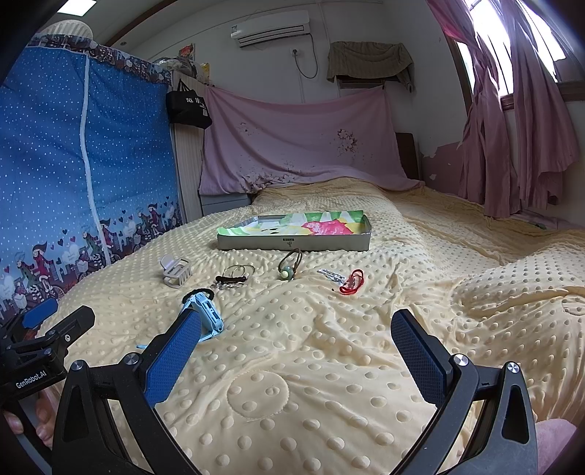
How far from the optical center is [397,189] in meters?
1.466

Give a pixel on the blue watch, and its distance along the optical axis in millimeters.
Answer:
[204, 316], 239 millimeters

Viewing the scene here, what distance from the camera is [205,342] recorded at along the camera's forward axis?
0.221 m

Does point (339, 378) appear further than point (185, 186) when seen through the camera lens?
No

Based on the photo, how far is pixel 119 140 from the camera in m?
0.796

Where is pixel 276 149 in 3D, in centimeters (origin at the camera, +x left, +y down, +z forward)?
(14.5, -80.5, 175.2)

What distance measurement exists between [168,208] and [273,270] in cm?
114.7

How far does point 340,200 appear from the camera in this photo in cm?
107.0

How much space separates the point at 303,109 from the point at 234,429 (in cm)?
212.8

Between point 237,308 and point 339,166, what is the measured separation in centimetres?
154.0

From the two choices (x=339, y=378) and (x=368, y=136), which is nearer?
(x=339, y=378)

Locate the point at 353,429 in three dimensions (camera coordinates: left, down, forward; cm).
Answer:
(-3.8, 11.7, 10.4)

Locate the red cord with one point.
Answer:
[353,281]

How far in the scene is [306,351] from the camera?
20.2cm

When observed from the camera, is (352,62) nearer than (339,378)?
No

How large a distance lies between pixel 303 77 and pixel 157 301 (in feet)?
7.120

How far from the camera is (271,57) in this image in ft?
5.321

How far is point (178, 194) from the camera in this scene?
1458mm

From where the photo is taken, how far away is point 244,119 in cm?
177.8
